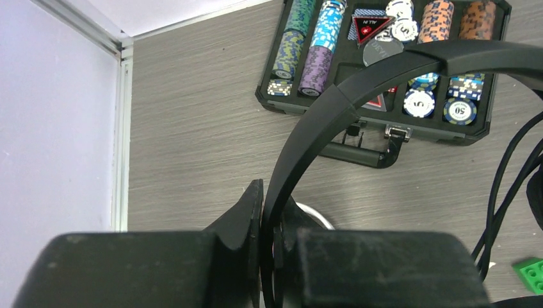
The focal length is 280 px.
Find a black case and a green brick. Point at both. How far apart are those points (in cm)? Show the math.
Black case: at (430, 128), depth ≈ 37.4 cm
Green brick: at (528, 269), depth ≈ 34.3 cm
Gap across the image ≈ 20.7 cm
Depth gap = 37.4 - 34.3 = 3.1 cm
Total distance = √(gap across the image² + depth gap²) = √(20.7² + 3.1²) = 20.9 cm
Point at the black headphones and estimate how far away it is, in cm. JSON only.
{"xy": [451, 58], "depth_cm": 7.6}
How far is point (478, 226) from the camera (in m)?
0.379
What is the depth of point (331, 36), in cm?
42.7
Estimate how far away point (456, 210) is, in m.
0.390
